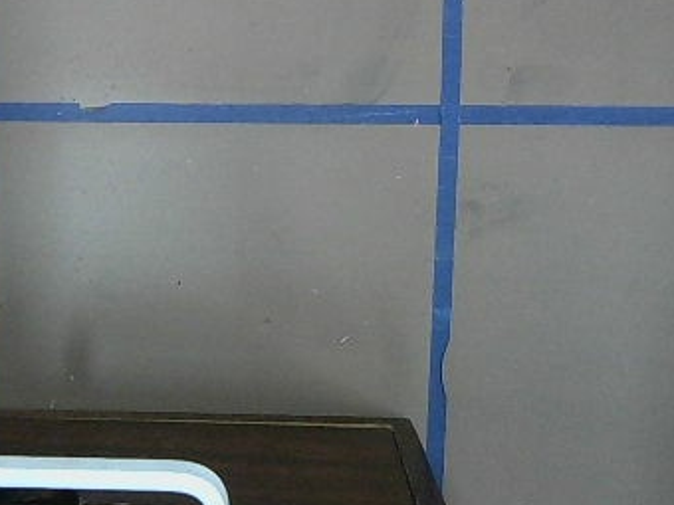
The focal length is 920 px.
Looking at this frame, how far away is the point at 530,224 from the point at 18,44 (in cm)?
27.6

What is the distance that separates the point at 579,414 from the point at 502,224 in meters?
0.111

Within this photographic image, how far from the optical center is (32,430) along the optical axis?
1.488 feet

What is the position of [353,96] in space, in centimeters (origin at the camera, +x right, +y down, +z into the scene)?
(0.8, -7.9, 46.5)

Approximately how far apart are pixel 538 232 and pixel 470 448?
0.396 feet

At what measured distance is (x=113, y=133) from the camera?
1.518 ft

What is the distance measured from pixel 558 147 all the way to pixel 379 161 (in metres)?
0.090

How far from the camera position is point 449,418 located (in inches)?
19.58

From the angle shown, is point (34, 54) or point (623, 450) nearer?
point (34, 54)

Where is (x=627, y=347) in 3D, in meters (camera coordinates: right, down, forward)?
(0.151, 0.049, 0.495)

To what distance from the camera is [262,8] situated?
0.455 metres

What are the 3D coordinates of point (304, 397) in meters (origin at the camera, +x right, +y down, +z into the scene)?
(-0.018, 0.077, 0.491)

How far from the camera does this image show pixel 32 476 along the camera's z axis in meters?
0.321

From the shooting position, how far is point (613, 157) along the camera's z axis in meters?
0.477

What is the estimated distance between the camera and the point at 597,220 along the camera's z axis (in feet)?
1.582

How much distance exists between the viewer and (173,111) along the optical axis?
0.462 meters

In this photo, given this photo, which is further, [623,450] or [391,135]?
[623,450]

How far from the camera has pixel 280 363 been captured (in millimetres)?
488

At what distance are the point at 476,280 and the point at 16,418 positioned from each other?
24.9cm

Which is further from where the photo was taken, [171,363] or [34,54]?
[171,363]

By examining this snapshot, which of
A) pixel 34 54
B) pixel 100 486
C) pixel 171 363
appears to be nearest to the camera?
pixel 100 486

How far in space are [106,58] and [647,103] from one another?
10.74 inches

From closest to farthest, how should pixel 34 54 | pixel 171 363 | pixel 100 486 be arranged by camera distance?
pixel 100 486
pixel 34 54
pixel 171 363
